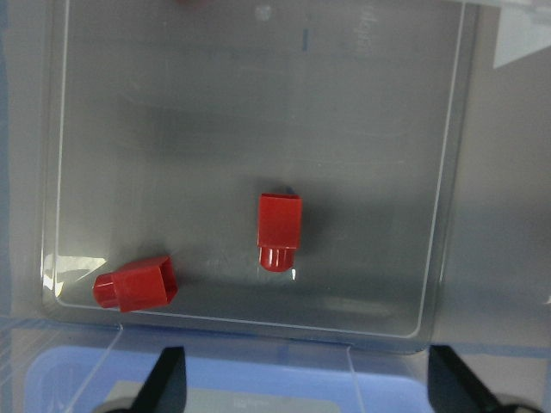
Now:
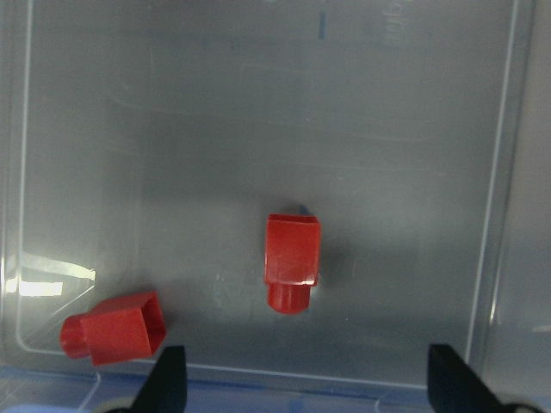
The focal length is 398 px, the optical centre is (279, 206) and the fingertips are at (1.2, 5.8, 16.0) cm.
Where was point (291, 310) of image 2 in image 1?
[278, 268]
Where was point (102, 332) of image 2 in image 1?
[128, 286]
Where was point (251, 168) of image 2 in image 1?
[247, 156]
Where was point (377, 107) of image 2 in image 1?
[349, 107]
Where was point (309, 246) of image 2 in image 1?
[293, 217]
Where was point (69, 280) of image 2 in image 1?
[98, 247]
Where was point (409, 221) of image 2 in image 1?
[375, 200]
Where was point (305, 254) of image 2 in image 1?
[290, 223]
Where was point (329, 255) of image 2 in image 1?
[310, 227]
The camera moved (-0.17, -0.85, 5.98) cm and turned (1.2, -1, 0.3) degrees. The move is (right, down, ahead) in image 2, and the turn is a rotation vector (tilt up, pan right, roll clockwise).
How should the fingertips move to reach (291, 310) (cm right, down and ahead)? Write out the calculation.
Match in image 1: (278, 268)
Lens distortion: small
Without the rotation = (278, 268) rotated by (-1.2, 1, -0.3) degrees = (285, 277)
Parallax in y = 277 - 310 = -33 px
Pixels from centre = 277 - 206 = 71 px
Depth = (focal length * move down - pixels from centre * move ahead) / parallax = (398 * (-0.85) - 71 * 5.98) / (-33) = (-338.3 - 424.58) / (-33) = -762.88 / (-33) = 23.1 cm
Right of the camera = (x - centre x) * depth / focal length = (291 - 279) * 23.1 / 398 = 0.7 cm
Down from the camera = (y - centre y) * depth / focal length = (310 - 206) * 23.1 / 398 = 6.0 cm
From the fingertips = (right, down, depth) - fingertips = (0.7, 6.0, 23.1) - (1.2, 5.8, 16.0) = (-0.5, 0.2, 7.1) cm
Between the fingers? no
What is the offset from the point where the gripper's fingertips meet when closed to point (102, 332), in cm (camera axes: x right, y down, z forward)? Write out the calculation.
Match in image 1: (128, 286)
Lens distortion: small
Without the rotation = (128, 286) rotated by (-1.2, 1, -0.3) degrees = (136, 295)
Parallax in y = 295 - 332 = -37 px
Pixels from centre = 295 - 206 = 89 px
Depth = (focal length * move down - pixels from centre * move ahead) / parallax = (398 * (-0.85) - 89 * 5.98) / (-37) = (-338.3 - 532.22) / (-37) = -870.52 / (-37) = 23.5 cm
Right of the camera = (x - centre x) * depth / focal length = (102 - 279) * 23.5 / 398 = -10.5 cm
Down from the camera = (y - centre y) * depth / focal length = (332 - 206) * 23.5 / 398 = 7.4 cm
From the fingertips = (right, down, depth) - fingertips = (-10.5, 7.4, 23.5) - (1.2, 5.8, 16.0) = (-11.7, 1.6, 7.5) cm
Between the fingers? no
